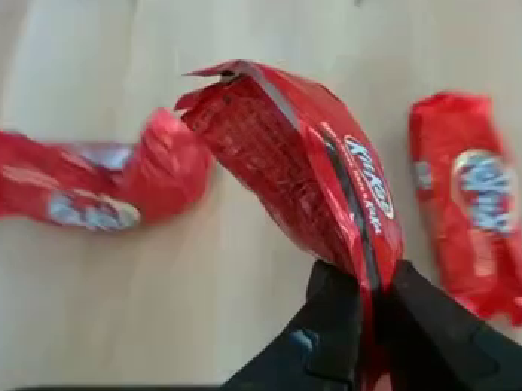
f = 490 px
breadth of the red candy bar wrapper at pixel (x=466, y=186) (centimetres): 3
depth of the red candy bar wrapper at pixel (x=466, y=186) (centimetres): 17
